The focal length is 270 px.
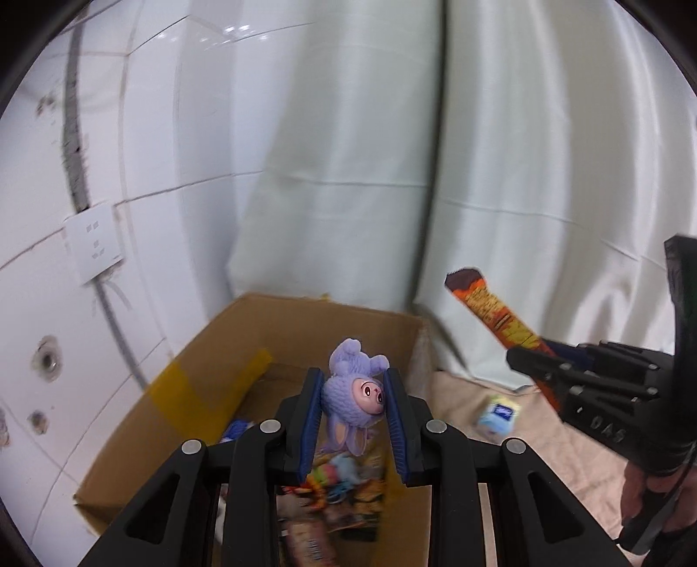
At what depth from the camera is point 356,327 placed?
12.61 inches

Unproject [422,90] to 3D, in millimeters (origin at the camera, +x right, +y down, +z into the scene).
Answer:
(67, -206, 193)

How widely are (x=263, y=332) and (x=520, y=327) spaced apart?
307 millimetres

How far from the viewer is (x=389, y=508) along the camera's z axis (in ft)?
0.68

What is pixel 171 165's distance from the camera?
0.22 meters

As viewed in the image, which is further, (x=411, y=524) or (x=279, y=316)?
(x=279, y=316)

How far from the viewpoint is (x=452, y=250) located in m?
0.29

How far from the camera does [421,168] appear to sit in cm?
24.8

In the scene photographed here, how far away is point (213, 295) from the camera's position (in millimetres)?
334

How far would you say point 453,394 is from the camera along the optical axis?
1.282 ft

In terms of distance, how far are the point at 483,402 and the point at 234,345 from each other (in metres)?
0.37

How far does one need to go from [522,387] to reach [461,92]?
1.447 ft

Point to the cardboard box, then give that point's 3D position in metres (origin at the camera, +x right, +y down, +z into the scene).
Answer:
[304, 322], at (-0.060, 0.022, 0.332)

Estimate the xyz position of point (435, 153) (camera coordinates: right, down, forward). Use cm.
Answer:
(8.8, -16.0, 24.3)

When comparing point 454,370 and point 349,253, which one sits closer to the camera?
point 349,253

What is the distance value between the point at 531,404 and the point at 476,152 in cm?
38.9

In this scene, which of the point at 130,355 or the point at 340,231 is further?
the point at 130,355

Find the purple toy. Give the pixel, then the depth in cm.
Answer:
[354, 400], 9.6 cm

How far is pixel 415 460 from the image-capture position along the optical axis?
6.5 centimetres
